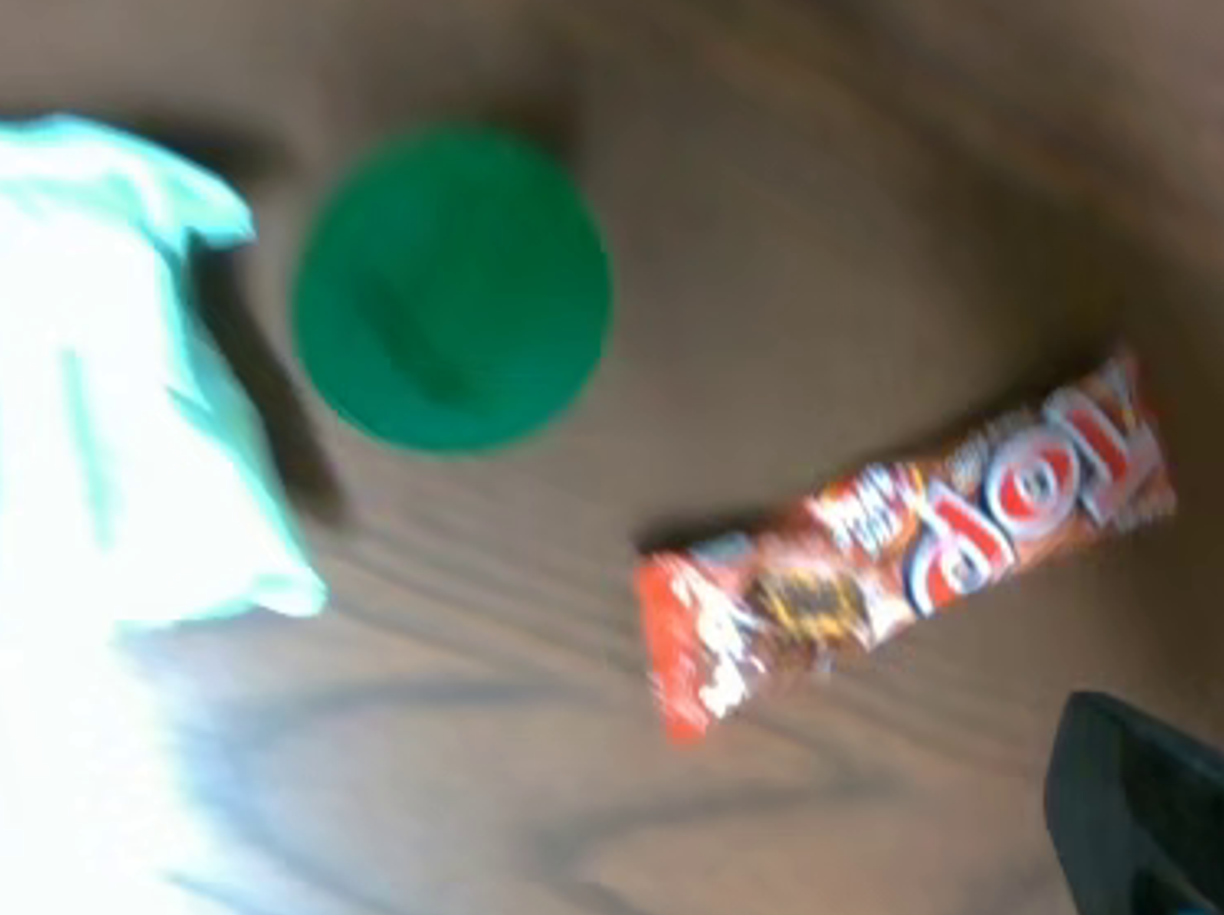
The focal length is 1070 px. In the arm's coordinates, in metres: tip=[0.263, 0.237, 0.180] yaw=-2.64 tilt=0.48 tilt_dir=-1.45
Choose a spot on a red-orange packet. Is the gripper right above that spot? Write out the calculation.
Red-orange packet: at (776, 601)
Where the gripper would land: (349, 555)
Offset right in the image ≈ 0.115 m
Offset up in the image ≈ -0.012 m
Image right, in the arm's axes = (cos(yaw), sin(yaw)) = (cos(-2.64), sin(-2.64)) = (-0.877, -0.481)
Image up, in the arm's axes = (-sin(yaw), cos(yaw)) = (0.481, -0.877)
Move = offset right · image right + offset up · image up = 0.115 · (-0.877, -0.481) + (-0.012) · (0.481, -0.877) = (-0.107, -0.045) m
Target = tip + move = (0.263, 0.237) + (-0.107, -0.045) = (0.156, 0.192) m
Length of the move = √((-0.107)² + (-0.045)²) = 0.116 m
Lined up (within 0.02 m)? 0.116 ≥ 0.02, so no
